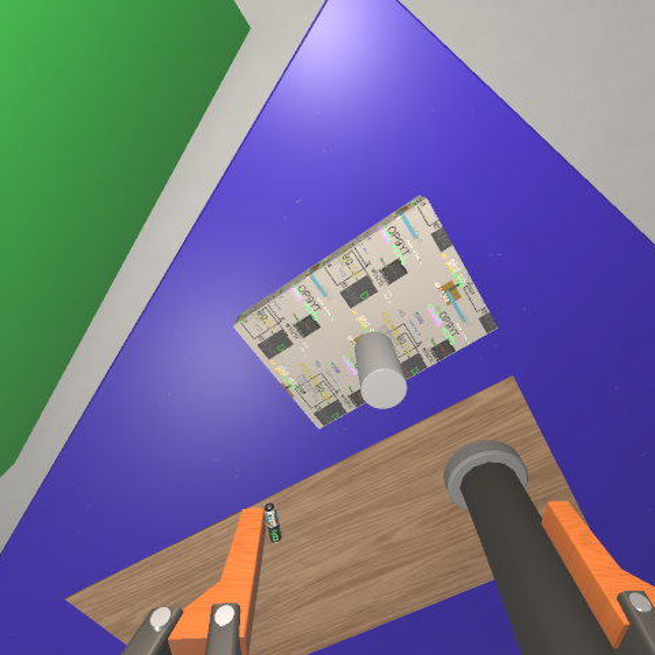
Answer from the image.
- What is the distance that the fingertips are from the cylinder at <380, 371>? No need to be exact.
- 18 centimetres
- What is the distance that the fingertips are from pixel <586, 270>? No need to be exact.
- 35 centimetres
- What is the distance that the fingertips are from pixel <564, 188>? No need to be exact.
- 34 centimetres
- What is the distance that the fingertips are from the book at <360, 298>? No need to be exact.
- 24 centimetres
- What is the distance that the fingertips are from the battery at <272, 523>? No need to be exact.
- 40 centimetres
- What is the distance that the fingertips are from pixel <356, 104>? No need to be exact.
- 31 centimetres
